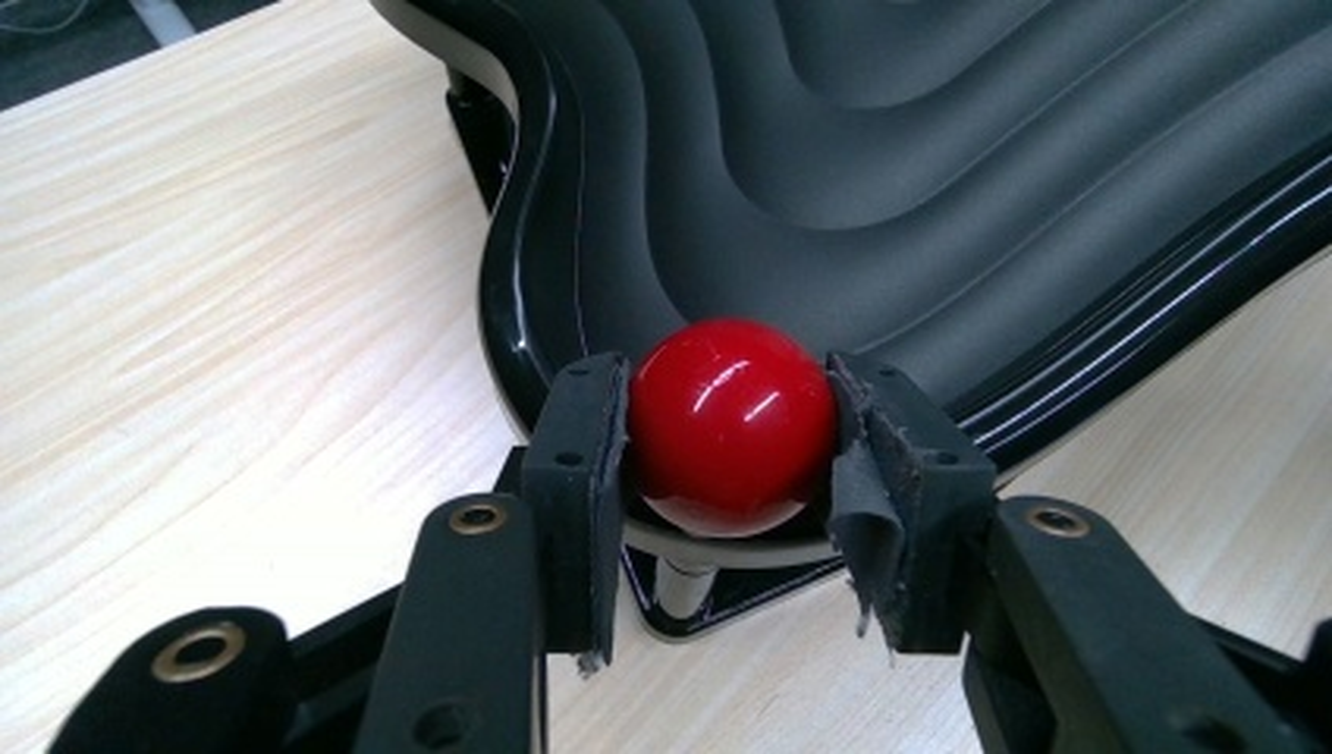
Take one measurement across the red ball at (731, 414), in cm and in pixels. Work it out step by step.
Physical size: about 3.1 cm
Edge pixels: (731, 318), (731, 538)
Size in pixels = 538 - 318 = 220 px
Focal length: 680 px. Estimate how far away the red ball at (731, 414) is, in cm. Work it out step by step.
Depth = focal length * physical size / size in pixels = 680 * 3.1 / 220 = 9.6 cm
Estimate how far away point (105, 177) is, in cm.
30.3
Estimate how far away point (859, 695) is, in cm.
20.7
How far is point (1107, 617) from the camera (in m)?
0.056
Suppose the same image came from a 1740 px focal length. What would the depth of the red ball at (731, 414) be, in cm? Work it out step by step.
Depth = focal length * physical size / size in pixels = 1740 * 3.1 / 220 = 24.5 cm
